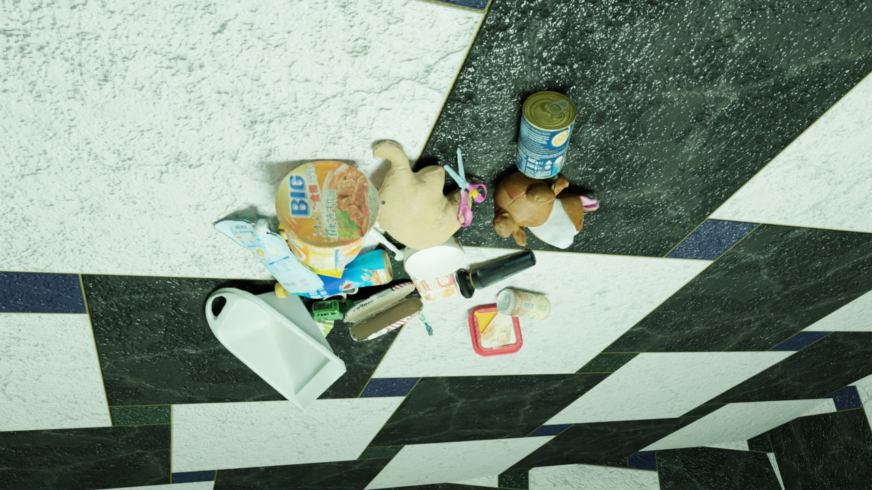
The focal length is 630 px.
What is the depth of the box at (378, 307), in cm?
127.5
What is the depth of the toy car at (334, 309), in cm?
129.3
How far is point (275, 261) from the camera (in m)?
1.046
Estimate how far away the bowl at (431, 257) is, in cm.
114.1
